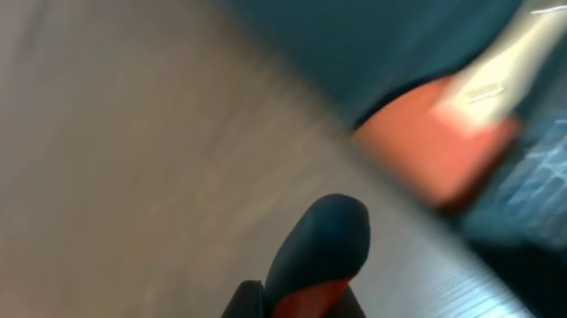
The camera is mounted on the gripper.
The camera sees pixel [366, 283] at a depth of 33.9 centimetres.
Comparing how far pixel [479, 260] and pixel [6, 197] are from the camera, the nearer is pixel [479, 260].
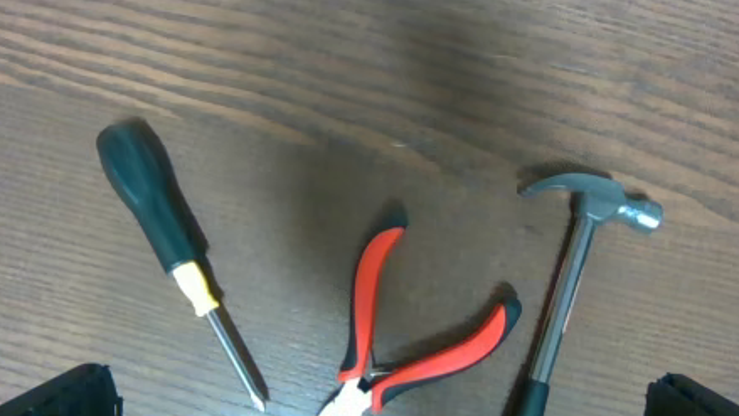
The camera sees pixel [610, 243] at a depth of 26.9 centimetres.
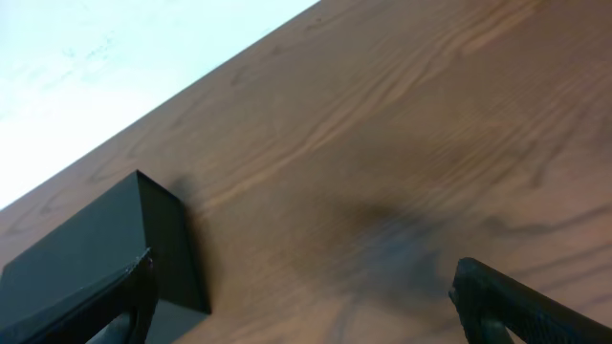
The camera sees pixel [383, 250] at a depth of 28.4 centimetres.
